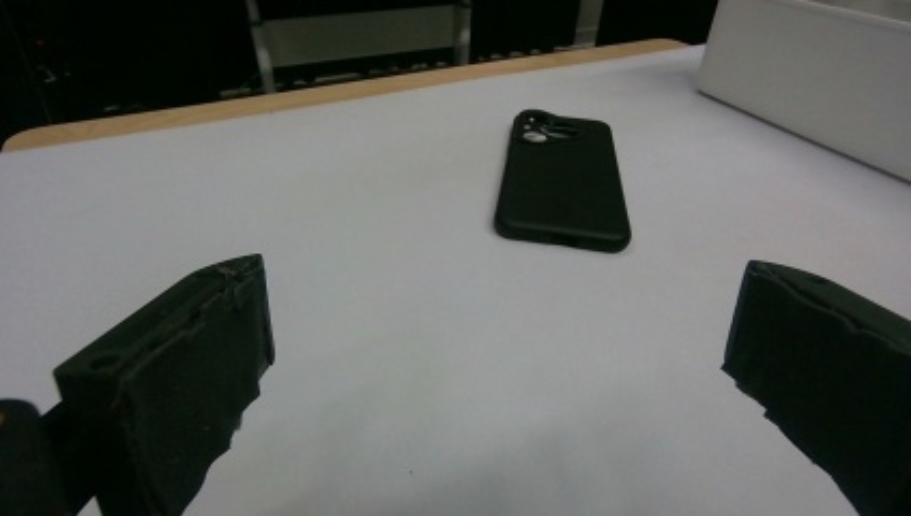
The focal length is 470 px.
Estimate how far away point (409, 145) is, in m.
0.352
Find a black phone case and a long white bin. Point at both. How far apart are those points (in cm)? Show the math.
Black phone case: at (561, 183), depth ≈ 29.6 cm
Long white bin: at (817, 74), depth ≈ 36.0 cm
Gap in the image plane ≈ 23.5 cm
Depth gap = 36.0 − 29.6 = 6.4 cm
Straight-line distance = √(gap in the image plane² + depth gap²) = √(23.5² + 6.4²) = 24.4 cm
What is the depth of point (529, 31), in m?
2.470
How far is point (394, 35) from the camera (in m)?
1.710
